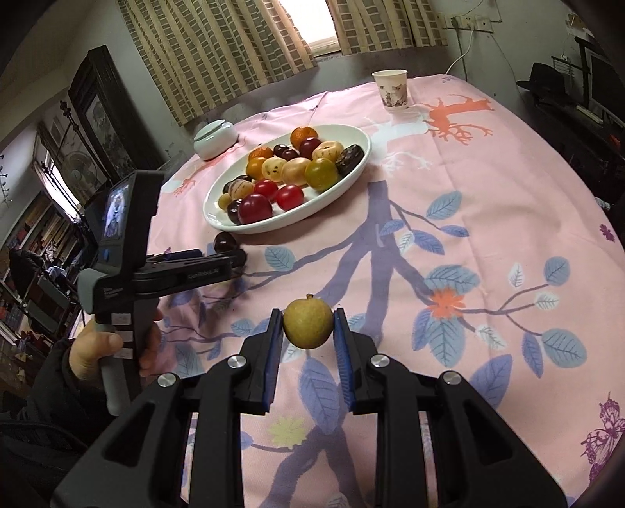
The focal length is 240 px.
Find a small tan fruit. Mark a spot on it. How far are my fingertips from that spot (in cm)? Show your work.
Where the fingertips would meet: pixel (311, 321), depth: about 12.9 cm
Small tan fruit: pixel (309, 321), depth: about 10.9 cm
Forward = object depth - fingertip depth = 10.9 - 12.9 = -2.0 cm
Right of the fingertips: about -0.1 cm
Down from the fingertips: about -0.6 cm
Distance = sqrt(forward^2 + right^2 + down^2) = sqrt((-2.0)^2 + (-0.1)^2 + (-0.6)^2) = 2.1 cm
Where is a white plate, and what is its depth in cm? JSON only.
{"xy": [346, 135], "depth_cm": 33.7}
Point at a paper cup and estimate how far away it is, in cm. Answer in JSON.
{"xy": [391, 83], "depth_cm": 36.1}
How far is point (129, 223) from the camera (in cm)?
13.8
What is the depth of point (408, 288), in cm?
16.9
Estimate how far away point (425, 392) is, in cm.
6.4
